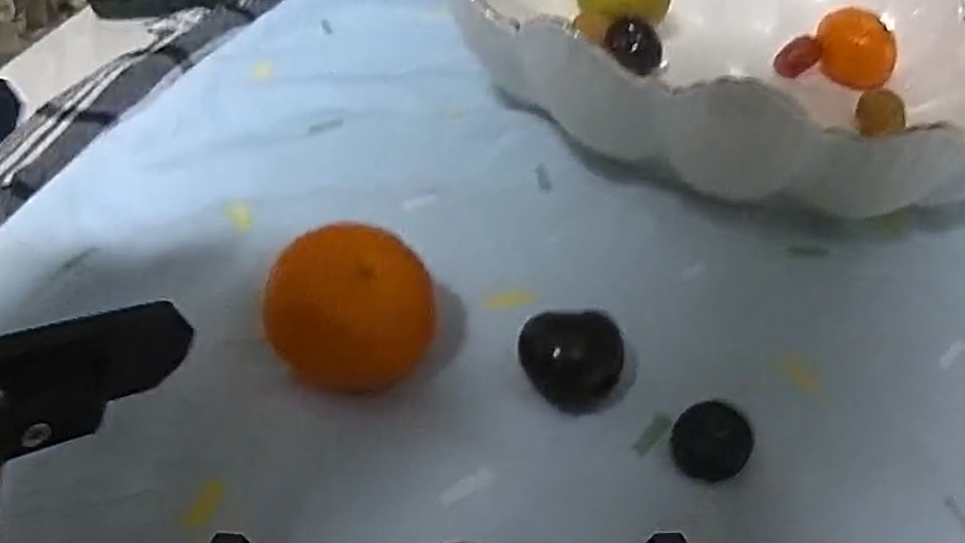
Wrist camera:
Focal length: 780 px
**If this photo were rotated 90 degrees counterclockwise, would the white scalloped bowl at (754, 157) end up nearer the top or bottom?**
top

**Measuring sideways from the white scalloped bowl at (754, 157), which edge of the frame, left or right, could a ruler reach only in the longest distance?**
left

